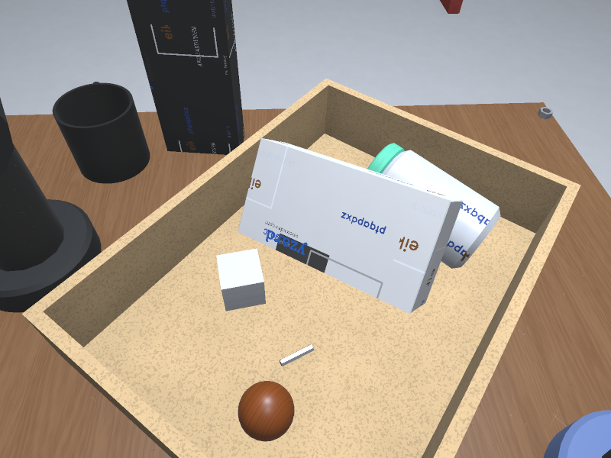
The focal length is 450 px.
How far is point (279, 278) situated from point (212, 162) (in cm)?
19.1

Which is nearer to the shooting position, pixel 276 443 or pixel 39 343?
pixel 276 443

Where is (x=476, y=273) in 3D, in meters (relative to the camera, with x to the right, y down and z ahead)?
(0.173, 0.045, 0.453)

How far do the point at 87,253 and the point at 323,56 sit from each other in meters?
1.783

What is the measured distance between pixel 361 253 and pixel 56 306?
238 mm

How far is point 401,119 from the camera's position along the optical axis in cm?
50.2

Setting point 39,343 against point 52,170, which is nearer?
point 39,343

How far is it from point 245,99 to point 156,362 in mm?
1529

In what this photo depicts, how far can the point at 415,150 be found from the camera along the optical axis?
51.7 centimetres

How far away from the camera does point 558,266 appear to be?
0.466 m

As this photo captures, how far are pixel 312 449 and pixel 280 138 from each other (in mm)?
315

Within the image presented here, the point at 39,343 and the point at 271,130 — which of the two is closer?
the point at 39,343

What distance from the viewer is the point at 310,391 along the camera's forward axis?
37.3 cm

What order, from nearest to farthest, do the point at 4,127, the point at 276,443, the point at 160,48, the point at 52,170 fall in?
the point at 4,127, the point at 276,443, the point at 160,48, the point at 52,170

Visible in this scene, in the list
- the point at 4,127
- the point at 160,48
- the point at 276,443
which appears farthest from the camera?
the point at 160,48

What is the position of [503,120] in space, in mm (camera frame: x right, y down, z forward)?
(276, -151, 624)

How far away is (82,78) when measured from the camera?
183.8 centimetres

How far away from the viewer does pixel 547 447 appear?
347mm

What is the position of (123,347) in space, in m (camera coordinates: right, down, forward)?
(-0.159, 0.104, 0.393)

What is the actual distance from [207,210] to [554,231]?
0.324 meters

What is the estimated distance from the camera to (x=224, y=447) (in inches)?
13.52

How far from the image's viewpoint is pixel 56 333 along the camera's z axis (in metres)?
0.322

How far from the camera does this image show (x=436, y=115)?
2.054ft
